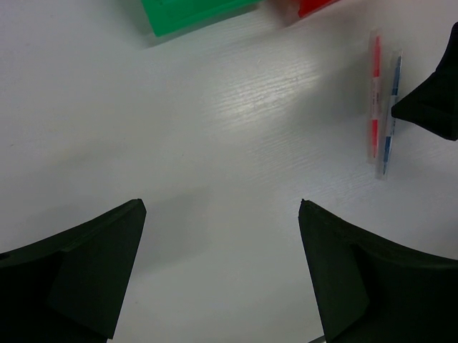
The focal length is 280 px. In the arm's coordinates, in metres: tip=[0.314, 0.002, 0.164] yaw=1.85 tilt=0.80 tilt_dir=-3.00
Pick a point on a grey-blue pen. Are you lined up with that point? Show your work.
Grey-blue pen: pixel (390, 126)
Spot straight below the gripper: (204, 177)
Error right in the picture ≈ 0.222 m
Error up in the picture ≈ 0.056 m
Picture right, in the arm's axes = (cos(yaw), sin(yaw)) = (cos(1.85), sin(1.85)) = (-0.276, 0.961)
Picture up, in the arm's axes = (-sin(yaw), cos(yaw)) = (-0.961, -0.276)
Move = error right × picture right + error up × picture up = 0.222 × (-0.276, 0.961) + 0.056 × (-0.961, -0.276) = (-0.115, 0.198) m
New position = tip + move = (0.314, 0.002) + (-0.115, 0.198) = (0.199, 0.200) m
Length of the move = √((-0.115)² + 0.198²) = 0.229 m
Lined up (within 0.02 m)? 0.229 ≥ 0.02, so no
